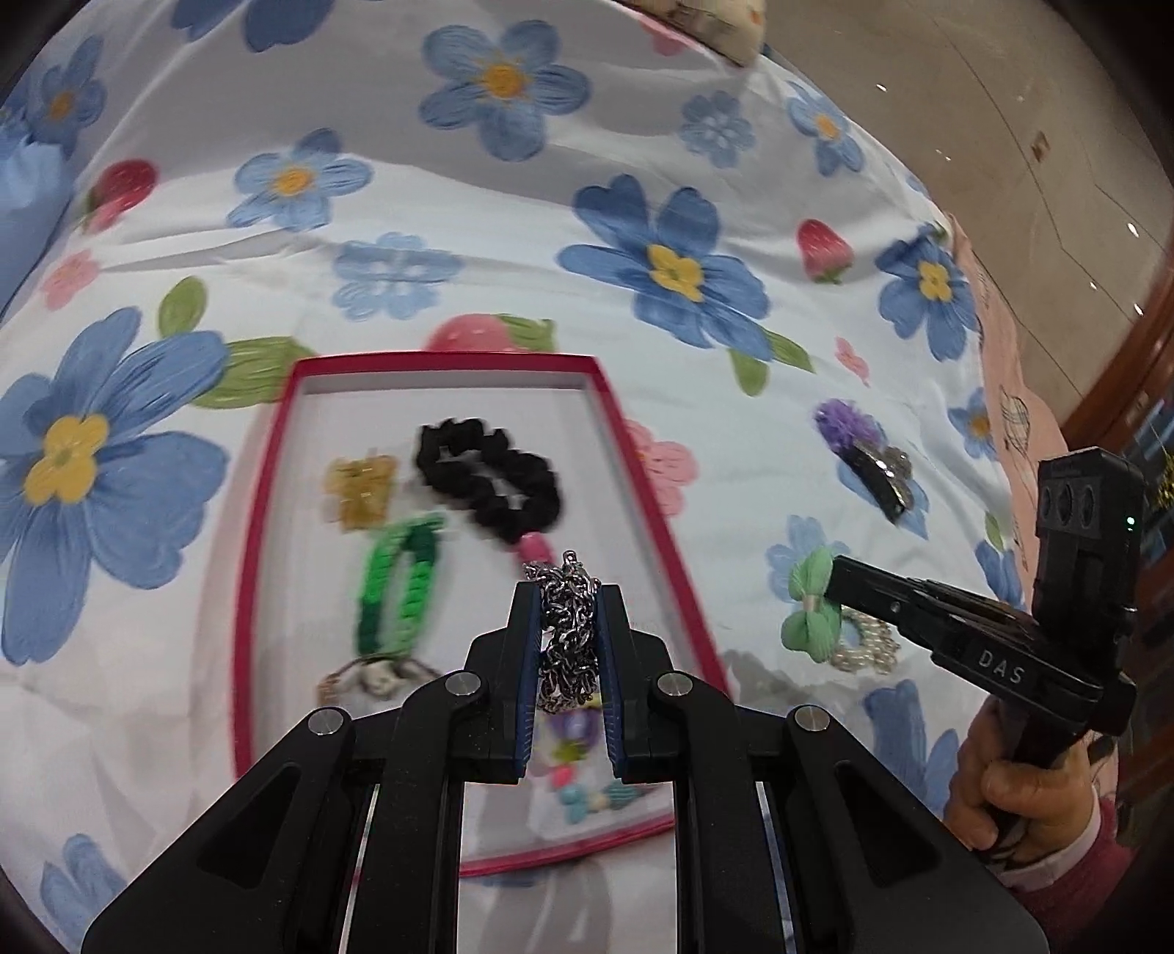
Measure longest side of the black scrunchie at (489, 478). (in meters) 0.091 meters
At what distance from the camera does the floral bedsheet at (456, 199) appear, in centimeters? 38.4 centimeters
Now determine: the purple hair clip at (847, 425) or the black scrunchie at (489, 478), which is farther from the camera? The purple hair clip
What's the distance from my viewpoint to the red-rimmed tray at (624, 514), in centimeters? 27.1 centimeters
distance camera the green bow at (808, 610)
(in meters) 0.168 meters
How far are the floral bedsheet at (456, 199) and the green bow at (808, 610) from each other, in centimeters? 45.7 centimeters
